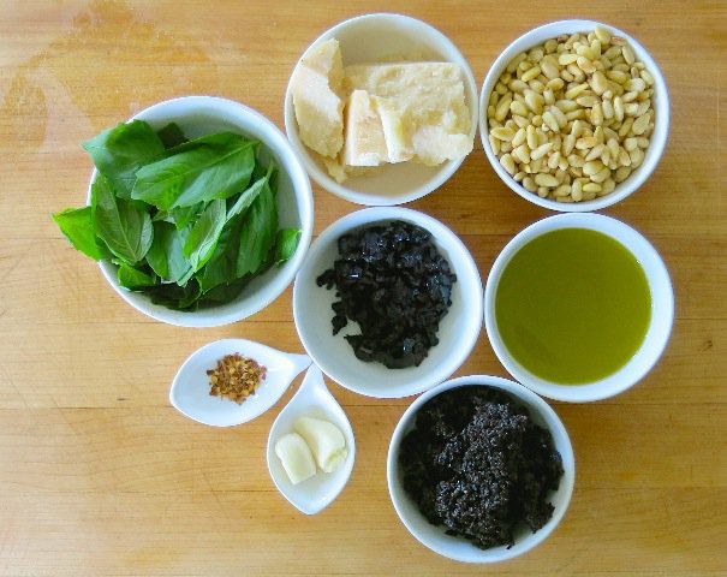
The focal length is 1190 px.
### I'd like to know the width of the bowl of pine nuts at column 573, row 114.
around 10.0 cm

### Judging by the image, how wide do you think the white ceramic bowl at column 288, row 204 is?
around 11.5 cm

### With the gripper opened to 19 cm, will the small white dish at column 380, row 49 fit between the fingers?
yes

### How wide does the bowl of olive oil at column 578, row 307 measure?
around 9.9 cm

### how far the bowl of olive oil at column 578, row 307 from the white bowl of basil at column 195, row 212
around 21.0 cm

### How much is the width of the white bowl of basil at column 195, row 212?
around 11.6 cm

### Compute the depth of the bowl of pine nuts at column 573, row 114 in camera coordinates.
around 62.1 cm

